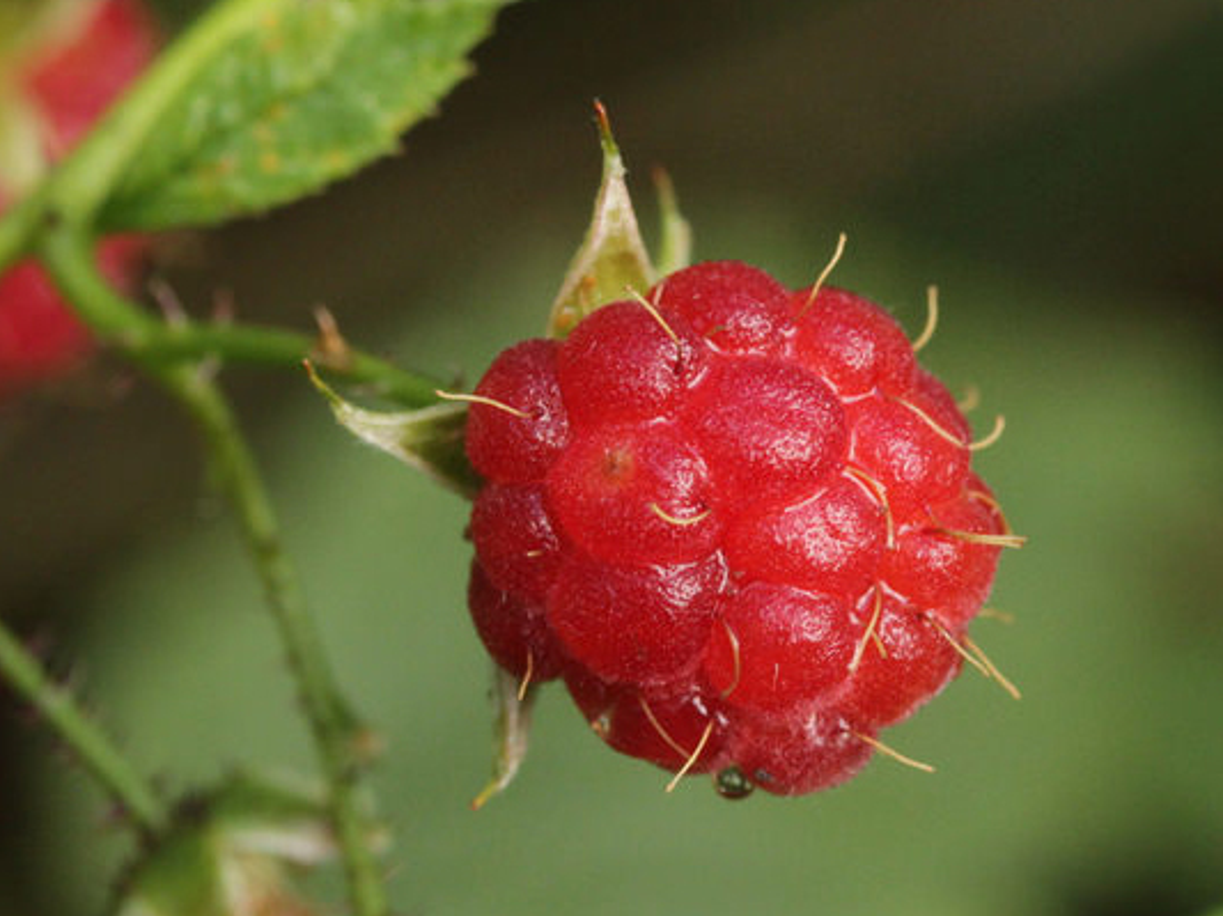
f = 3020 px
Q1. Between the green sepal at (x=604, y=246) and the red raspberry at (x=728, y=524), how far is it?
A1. 9 mm

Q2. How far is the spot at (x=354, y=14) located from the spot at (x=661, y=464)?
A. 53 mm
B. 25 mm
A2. B. 25 mm

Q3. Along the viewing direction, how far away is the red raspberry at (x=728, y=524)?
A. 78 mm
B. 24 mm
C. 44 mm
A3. A. 78 mm

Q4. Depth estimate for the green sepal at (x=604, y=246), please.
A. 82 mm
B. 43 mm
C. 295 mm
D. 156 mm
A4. A. 82 mm

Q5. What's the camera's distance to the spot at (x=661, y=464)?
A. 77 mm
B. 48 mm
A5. A. 77 mm

